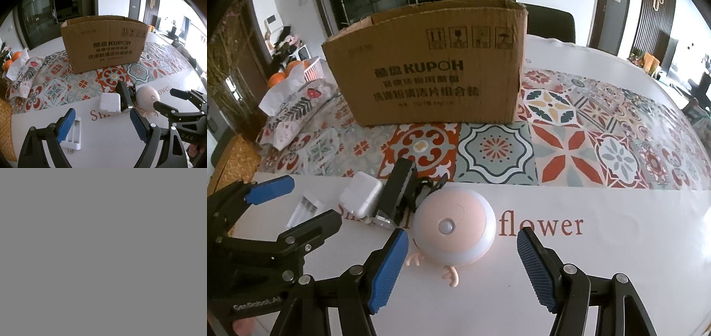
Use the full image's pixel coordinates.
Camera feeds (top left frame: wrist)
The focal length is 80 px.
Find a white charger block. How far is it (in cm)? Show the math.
Pixel: (110, 103)
Edge pixels: (99, 103), (120, 104)
Apparent size = sqrt((120 - 99)^2 + (104 - 103)^2) = 21 px
Real size ≈ 4.2 cm
Depth = focal length * real size / apparent size = 80 * 4.2 / 21 = 16.0 cm
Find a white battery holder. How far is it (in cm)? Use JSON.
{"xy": [73, 134], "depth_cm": 13.9}
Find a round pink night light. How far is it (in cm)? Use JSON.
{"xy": [148, 102], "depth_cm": 15.4}
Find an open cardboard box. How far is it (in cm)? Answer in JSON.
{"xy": [104, 47], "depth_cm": 18.2}
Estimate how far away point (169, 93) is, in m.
0.198
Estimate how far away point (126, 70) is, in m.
0.248
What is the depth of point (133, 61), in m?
0.255
